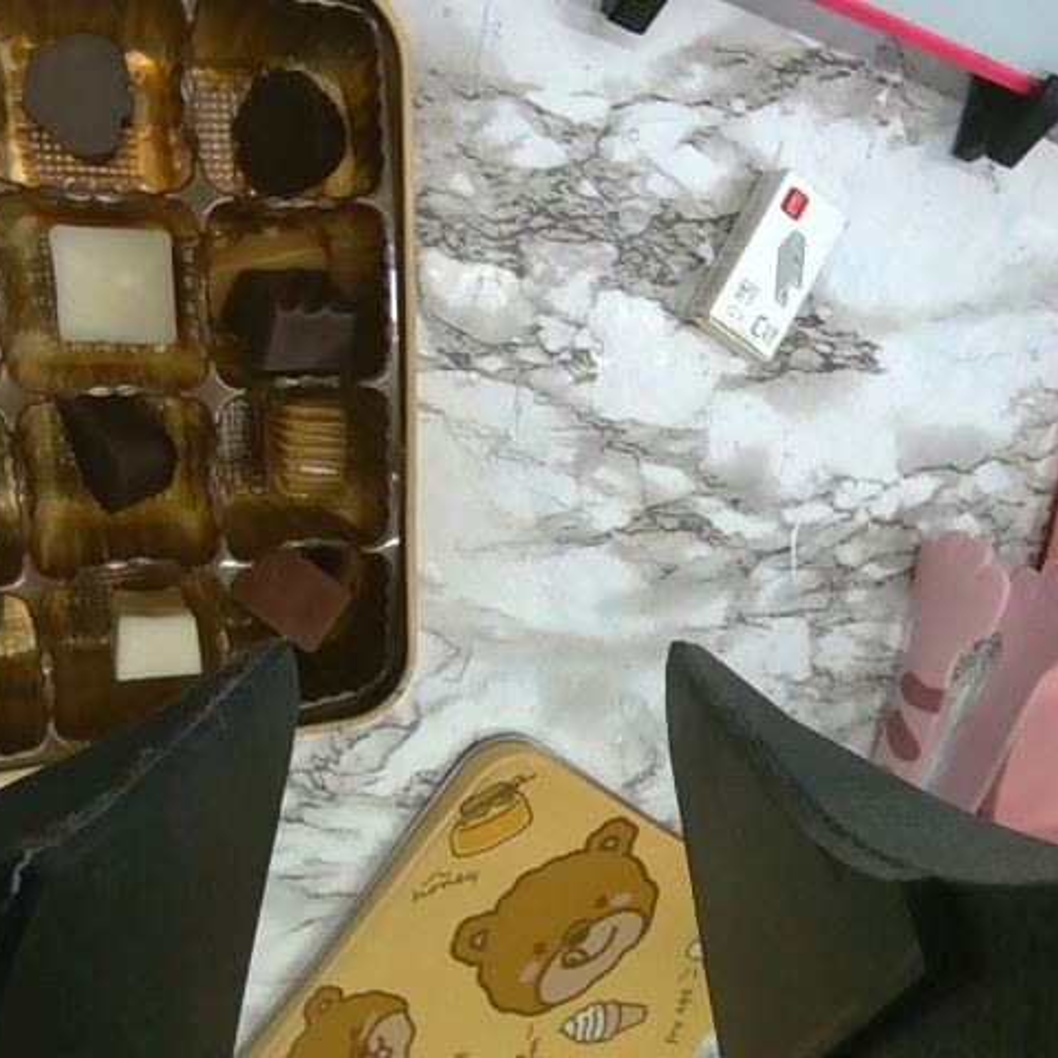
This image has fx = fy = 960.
Prompt: Is the chocolate located at (122, 446) less than 3.2 centimeters wide?
Response: Yes.

Prompt: Holding the camera still, in which sideways direction must the chocolate located at (122, 446) be moved to be centred in the image?
Response: Right.

